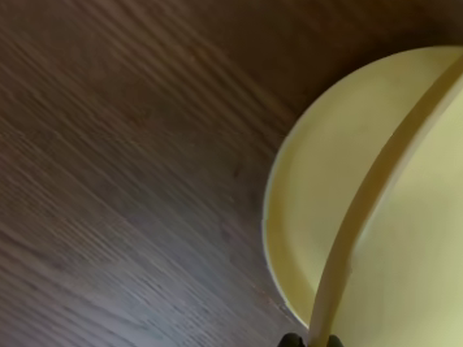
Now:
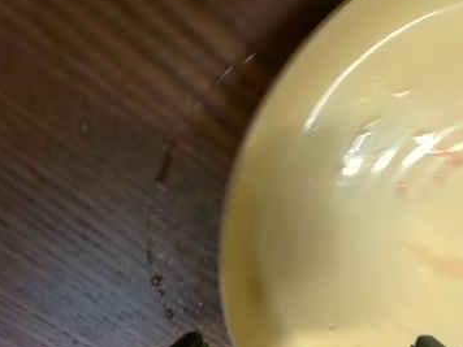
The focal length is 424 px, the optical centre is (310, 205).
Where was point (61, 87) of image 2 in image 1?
[185, 123]
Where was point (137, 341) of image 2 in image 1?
[209, 269]
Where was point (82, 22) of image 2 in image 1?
[199, 90]
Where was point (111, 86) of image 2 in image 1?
[210, 123]
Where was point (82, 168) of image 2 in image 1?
[190, 166]
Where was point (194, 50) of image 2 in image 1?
[254, 105]
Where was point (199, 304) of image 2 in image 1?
[247, 249]
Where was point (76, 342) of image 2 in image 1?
[175, 267]
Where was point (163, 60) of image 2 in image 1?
[238, 110]
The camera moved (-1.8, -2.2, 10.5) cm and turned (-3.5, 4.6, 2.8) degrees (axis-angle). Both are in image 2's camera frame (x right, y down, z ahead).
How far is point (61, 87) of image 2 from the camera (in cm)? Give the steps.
In image 1: (185, 123)
Lens distortion: small
Corrected for the turn = (185, 123) rotated by (3.5, -4.6, -2.8) degrees = (140, 100)
Parallax in x = 140 - 61 = 79 px
Pixels from centre = 140 - 310 = -170 px
Depth = (focal length * move right - pixels from centre * move ahead) / parallax = (424 * (-1.8) - (-170) * 10.5) / 79 = (-763.2 - (-1785)) / 79 = 1021.8 / 79 = 12.9 cm
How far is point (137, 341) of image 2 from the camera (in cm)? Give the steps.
In image 1: (209, 269)
Lens distortion: small
Corrected for the turn = (209, 269) rotated by (3.5, -4.6, -2.8) degrees = (176, 250)
Parallax in y = 250 - 341 = -91 px
Pixels from centre = 250 - 205 = 45 px
Depth = (focal length * move down - pixels from centre * move ahead) / parallax = (424 * (-2.2) - 45 * 10.5) / (-91) = (-932.8 - 472.5) / (-91) = -1405.3 / (-91) = 15.4 cm
